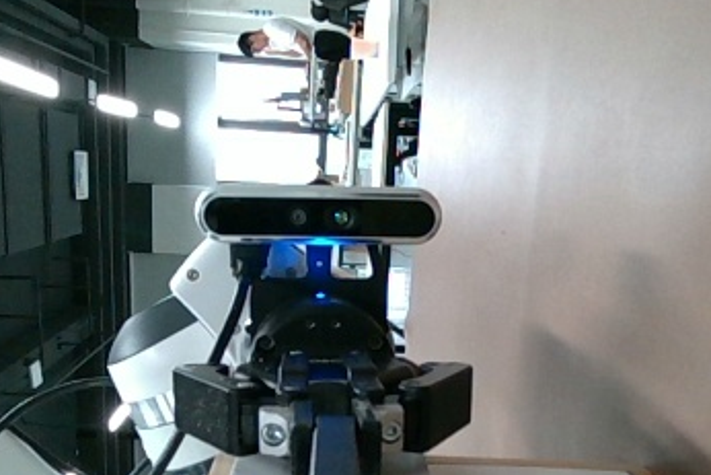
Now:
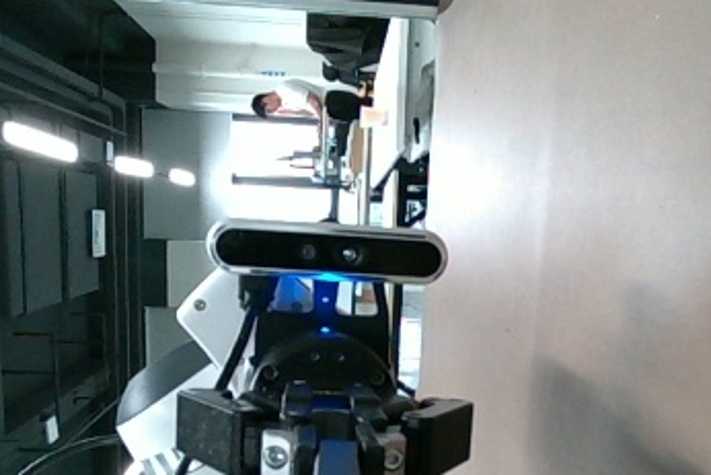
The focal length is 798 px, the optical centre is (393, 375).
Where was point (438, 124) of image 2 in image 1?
[433, 41]
